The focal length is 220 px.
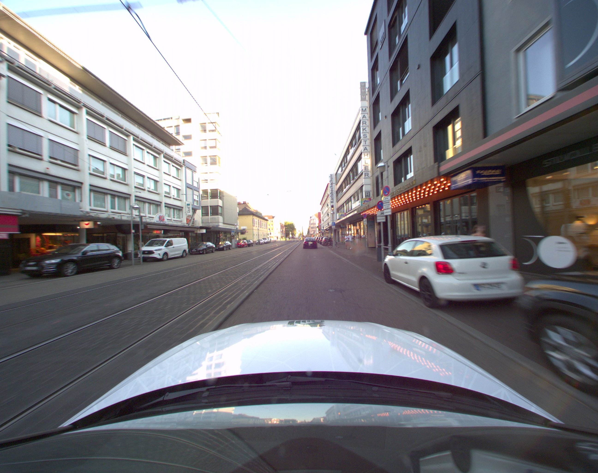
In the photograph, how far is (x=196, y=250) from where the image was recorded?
25951mm

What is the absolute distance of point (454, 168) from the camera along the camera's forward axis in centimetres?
725

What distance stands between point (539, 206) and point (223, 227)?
4446 centimetres

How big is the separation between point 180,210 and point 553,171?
33.6 metres

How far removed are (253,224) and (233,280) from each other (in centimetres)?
6211

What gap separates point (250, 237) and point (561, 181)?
213ft

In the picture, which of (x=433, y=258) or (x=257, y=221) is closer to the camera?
(x=433, y=258)

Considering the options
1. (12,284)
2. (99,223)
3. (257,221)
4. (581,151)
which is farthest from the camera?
(257,221)

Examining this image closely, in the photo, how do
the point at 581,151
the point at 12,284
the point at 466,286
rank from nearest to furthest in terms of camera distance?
1. the point at 466,286
2. the point at 581,151
3. the point at 12,284

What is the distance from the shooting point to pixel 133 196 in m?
21.3

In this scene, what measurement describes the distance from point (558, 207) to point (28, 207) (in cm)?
2455

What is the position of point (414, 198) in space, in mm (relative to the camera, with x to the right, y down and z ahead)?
(6426, -2105, 12958)

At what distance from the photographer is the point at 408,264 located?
549 cm

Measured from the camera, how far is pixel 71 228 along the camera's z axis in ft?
59.9

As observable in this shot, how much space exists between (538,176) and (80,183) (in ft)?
84.6

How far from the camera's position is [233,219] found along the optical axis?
4993 centimetres

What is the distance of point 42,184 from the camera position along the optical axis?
1439cm

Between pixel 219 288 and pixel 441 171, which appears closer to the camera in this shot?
pixel 219 288

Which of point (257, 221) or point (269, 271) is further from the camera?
point (257, 221)

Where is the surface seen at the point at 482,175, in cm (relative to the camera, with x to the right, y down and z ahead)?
(549, -180, 685)

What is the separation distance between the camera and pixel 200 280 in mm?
8256

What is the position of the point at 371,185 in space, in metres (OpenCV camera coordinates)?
(6.69, -4.77, 21.95)

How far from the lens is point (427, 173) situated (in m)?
8.76
